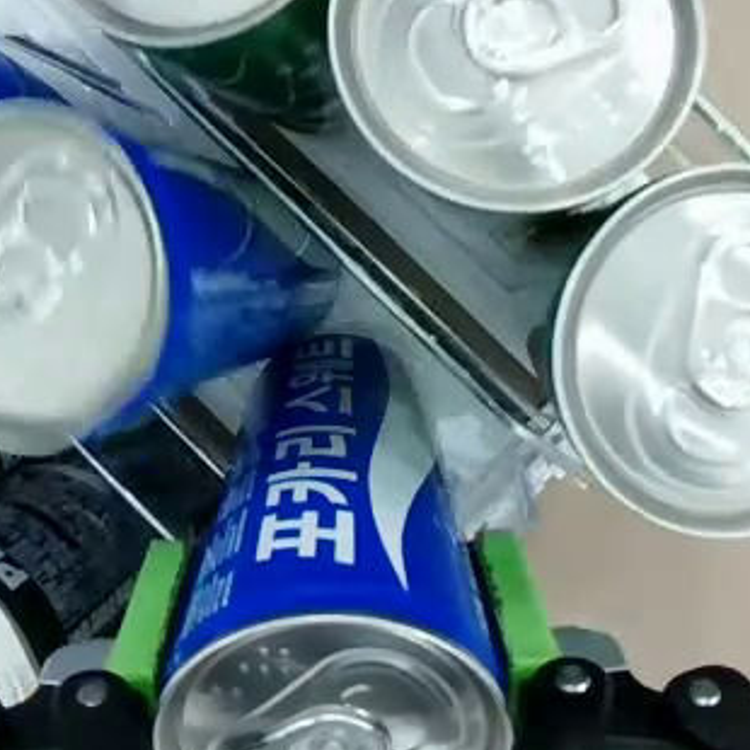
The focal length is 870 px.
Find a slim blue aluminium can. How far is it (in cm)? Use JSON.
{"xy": [330, 712], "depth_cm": 10.4}
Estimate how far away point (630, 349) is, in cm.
11.1
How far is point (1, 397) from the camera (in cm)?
11.7
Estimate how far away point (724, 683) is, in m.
0.098
